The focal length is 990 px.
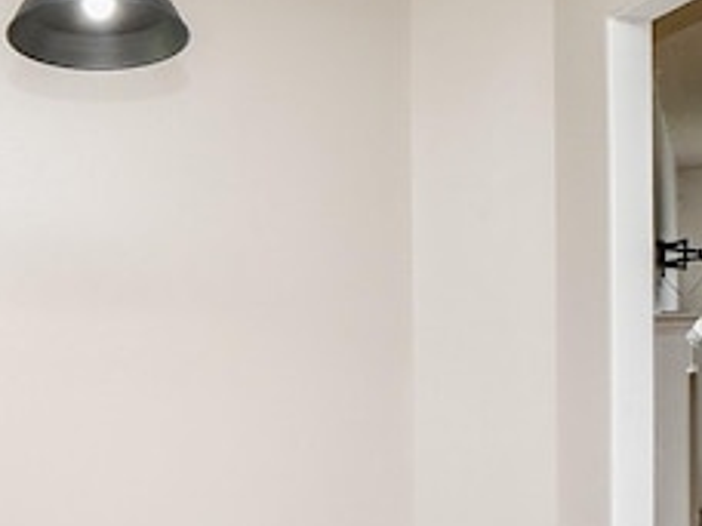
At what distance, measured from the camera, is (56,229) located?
3.34 meters

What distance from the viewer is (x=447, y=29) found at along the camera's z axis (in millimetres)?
3939

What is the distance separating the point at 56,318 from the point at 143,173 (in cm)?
60

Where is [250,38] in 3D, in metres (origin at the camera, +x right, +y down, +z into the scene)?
(-0.38, -0.81, 3.71)

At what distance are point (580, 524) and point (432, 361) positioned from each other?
2.51ft

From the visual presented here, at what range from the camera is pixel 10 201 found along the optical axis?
3.28m

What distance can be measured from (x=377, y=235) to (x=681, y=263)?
8.59ft

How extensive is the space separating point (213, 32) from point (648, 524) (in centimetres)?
222

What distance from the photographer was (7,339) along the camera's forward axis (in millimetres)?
3221

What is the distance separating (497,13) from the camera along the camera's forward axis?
388cm

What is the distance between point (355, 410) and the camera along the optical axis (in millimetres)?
3742

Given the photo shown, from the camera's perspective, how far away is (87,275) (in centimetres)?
337

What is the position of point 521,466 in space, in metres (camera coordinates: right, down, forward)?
(0.58, 0.73, 3.69)

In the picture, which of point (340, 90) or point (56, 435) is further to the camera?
point (340, 90)

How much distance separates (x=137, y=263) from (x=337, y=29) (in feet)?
3.81

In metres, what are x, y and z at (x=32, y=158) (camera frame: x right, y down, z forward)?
(-1.09, -0.37, 3.33)

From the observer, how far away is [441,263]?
3.87 m

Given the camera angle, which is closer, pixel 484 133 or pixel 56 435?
pixel 56 435

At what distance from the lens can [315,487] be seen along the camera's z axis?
3.65 metres

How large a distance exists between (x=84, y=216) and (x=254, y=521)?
1.25 m
